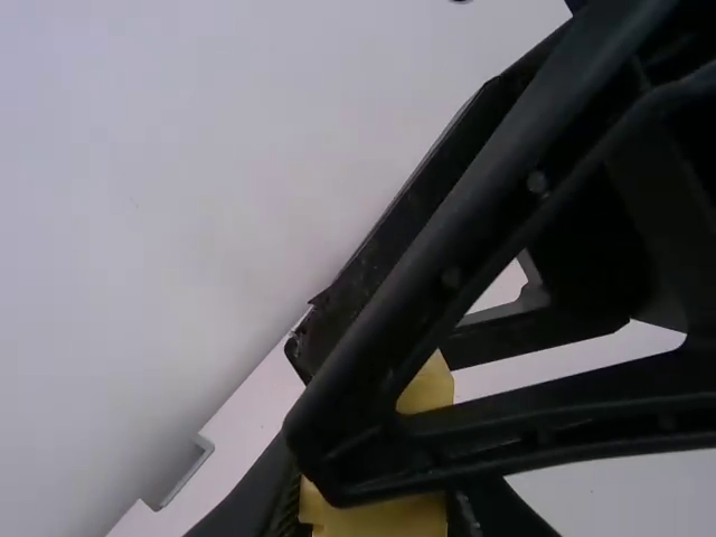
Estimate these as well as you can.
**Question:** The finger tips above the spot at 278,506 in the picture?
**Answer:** Yes.

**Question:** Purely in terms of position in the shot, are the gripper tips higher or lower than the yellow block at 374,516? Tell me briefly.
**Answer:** In the shot, the gripper tips appear higher than the yellow block at 374,516.

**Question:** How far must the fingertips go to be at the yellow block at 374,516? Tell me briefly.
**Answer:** From the end effector fingertips to the yellow block at 374,516 it is 19 millimeters.

